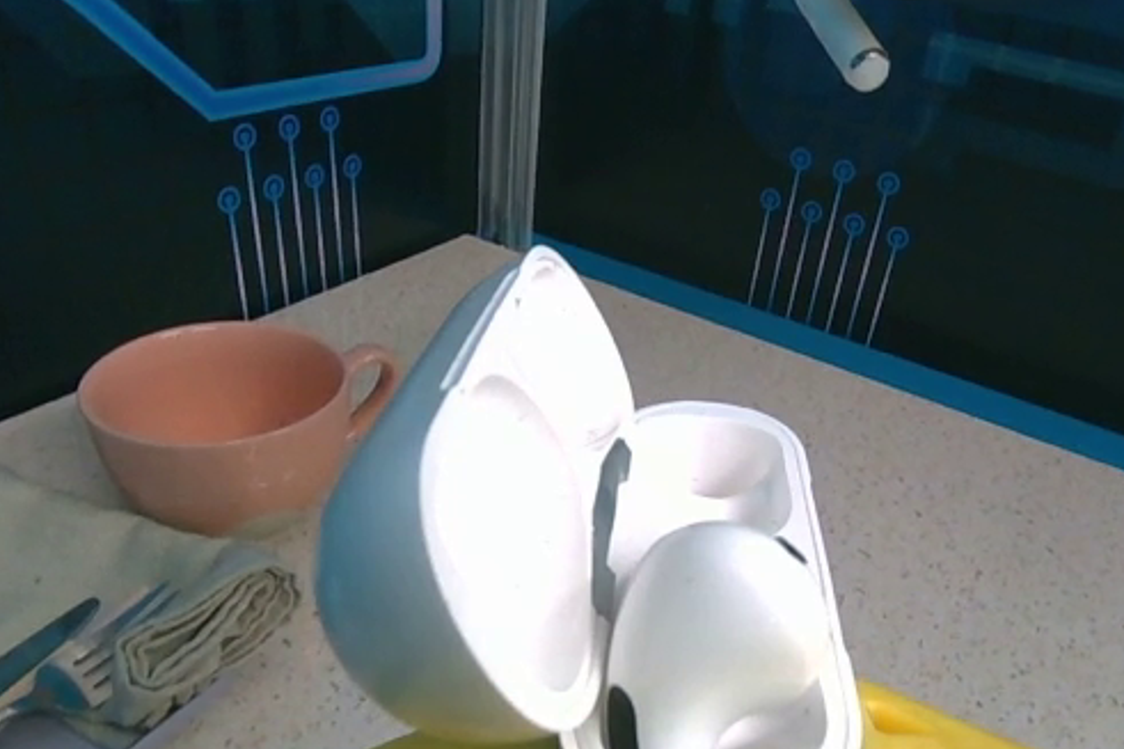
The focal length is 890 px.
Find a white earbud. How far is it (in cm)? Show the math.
Pixel: (719, 637)
Endpoints: (615, 631), (812, 680)
Apparent span = sqrt((812 - 615)^2 + (680 - 631)^2) = 203 px
Physical span: about 1.4 cm
Depth = focal length * physical span / apparent span = 890 * 1.4 / 203 = 6.1 cm
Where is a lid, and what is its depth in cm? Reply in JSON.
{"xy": [536, 406], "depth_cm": 7.2}
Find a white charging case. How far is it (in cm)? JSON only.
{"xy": [470, 578], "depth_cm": 5.0}
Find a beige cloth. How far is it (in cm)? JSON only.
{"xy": [37, 550], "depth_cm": 38.7}
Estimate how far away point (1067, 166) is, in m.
0.625
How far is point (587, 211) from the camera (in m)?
0.825
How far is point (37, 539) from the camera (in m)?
0.390
